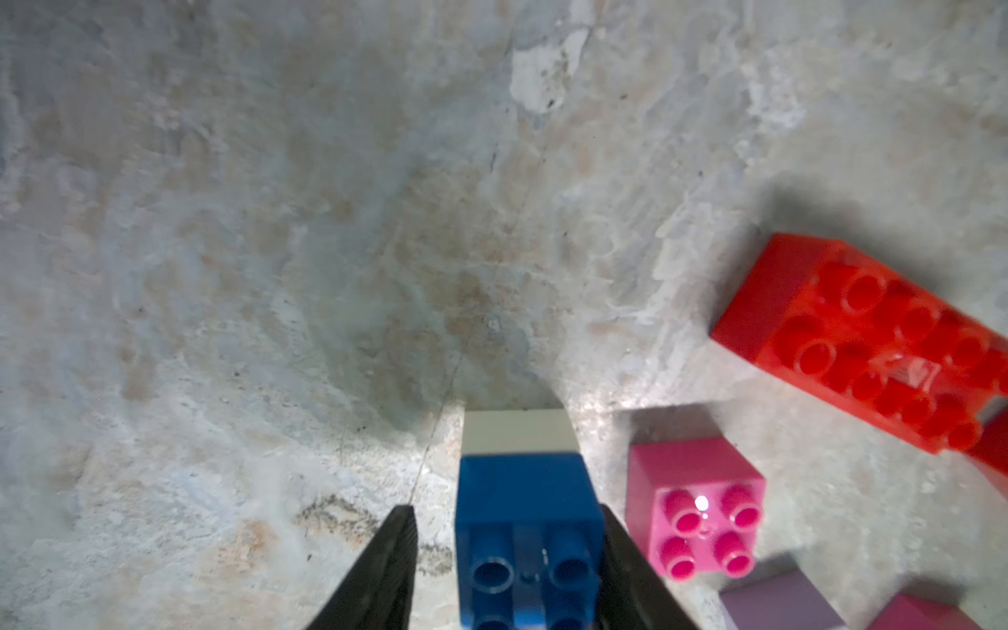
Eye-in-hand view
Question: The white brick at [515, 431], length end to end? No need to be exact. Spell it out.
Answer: three centimetres

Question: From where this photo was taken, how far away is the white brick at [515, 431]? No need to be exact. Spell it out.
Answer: ten centimetres

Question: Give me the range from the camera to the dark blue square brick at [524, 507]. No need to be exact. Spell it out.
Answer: eight centimetres

